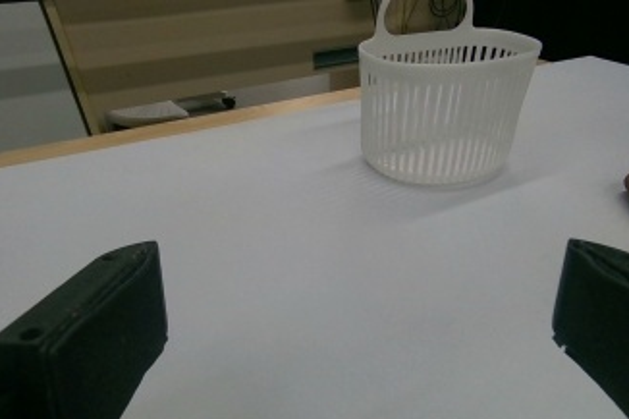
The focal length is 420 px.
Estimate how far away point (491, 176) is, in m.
0.34
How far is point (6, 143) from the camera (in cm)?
123.4
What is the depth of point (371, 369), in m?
0.20
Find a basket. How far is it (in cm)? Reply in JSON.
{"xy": [444, 78], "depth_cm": 27.1}
